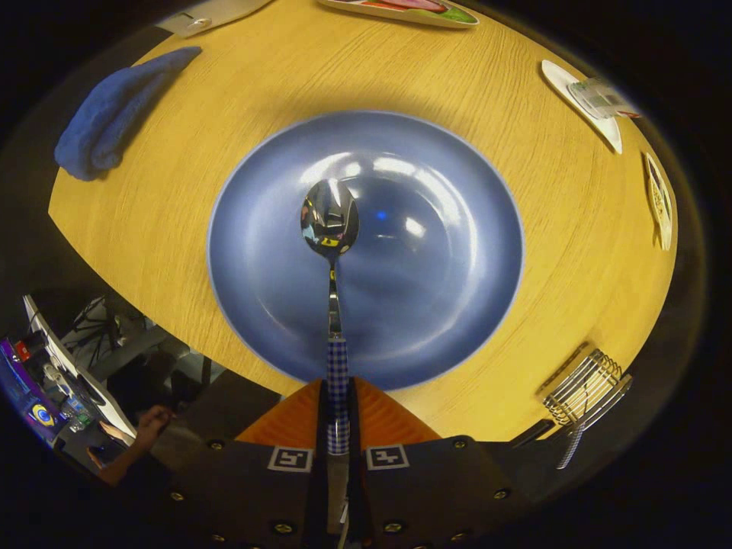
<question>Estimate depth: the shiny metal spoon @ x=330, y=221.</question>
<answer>I'd say 5.6 in.</answer>
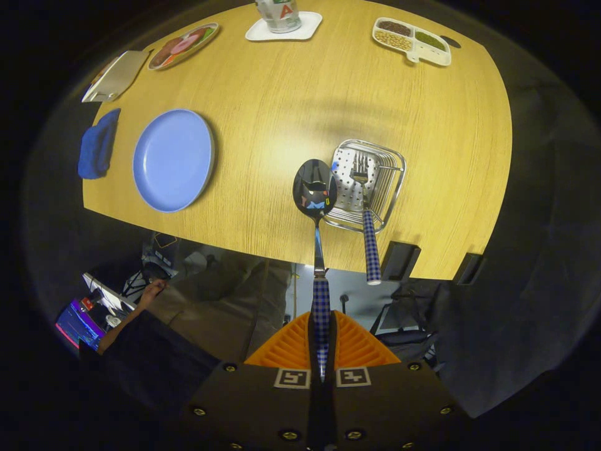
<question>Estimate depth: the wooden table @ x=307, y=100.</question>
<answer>I'd say 10.4 in.</answer>
